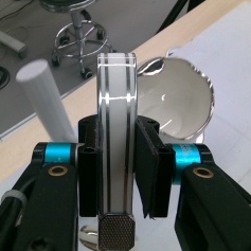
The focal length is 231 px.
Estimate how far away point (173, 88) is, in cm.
36.2
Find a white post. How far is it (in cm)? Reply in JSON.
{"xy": [44, 96], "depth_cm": 13.8}
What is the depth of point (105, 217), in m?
0.087
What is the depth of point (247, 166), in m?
0.341
